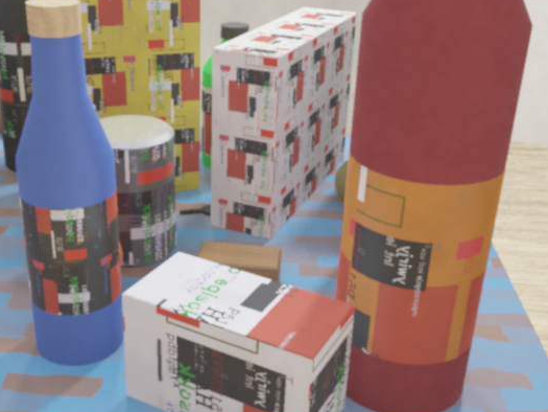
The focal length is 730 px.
Operator: Which is farther from the spot the photo was taken from, the surface at (x=330, y=16) or the bottle near (x=68, y=198)?
Robot: Checking the surface at (x=330, y=16) against the bottle near (x=68, y=198), the farther from the camera turns out to be the surface at (x=330, y=16).
Operator: distance from the bottle near (x=68, y=198) to the surface at (x=330, y=16)? Roughly is fine.
Robot: The distance of the bottle near (x=68, y=198) from the surface at (x=330, y=16) is about 0.41 metres.
Operator: Is the surface at (x=310, y=361) nearer to the point the photo was taken from than the surface at (x=228, y=207)?
Robot: Yes.
Operator: Say how far the surface at (x=228, y=207) is from the surface at (x=310, y=361). Roughly is fine.
Robot: The distance from the surface at (x=228, y=207) to the surface at (x=310, y=361) is 0.30 metres.
Operator: Estimate how far from the lens the surface at (x=313, y=373) is. Roughly is fine.
Robot: The camera is separated from the surface at (x=313, y=373) by 0.38 metres.
Operator: Ranking the surface at (x=125, y=238) and the surface at (x=6, y=14) by distance from the camera, which comes out farther?
Robot: Of the surface at (x=125, y=238) and the surface at (x=6, y=14), the one with the larger depth is the surface at (x=6, y=14).
Operator: Not the pixel distance, the real one: how far is the surface at (x=125, y=238) from the surface at (x=384, y=352)? Roughly is fine.
Robot: Going straight from the surface at (x=125, y=238) to the surface at (x=384, y=352) covers 0.24 metres.
Operator: What's the range from the camera to the surface at (x=384, y=352)? Roughly is fine.
Robot: The z-distance from the camera to the surface at (x=384, y=352) is 0.44 metres.
